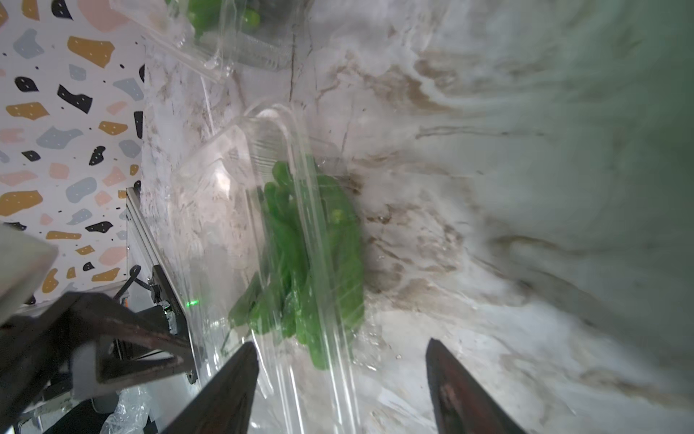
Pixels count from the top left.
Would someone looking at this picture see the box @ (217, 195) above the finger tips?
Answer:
Yes.
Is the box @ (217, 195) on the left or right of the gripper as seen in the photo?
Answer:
Left.
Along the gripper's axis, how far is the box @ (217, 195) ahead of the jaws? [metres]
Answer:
0.193 m.
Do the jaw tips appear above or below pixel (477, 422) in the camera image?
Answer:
Above.
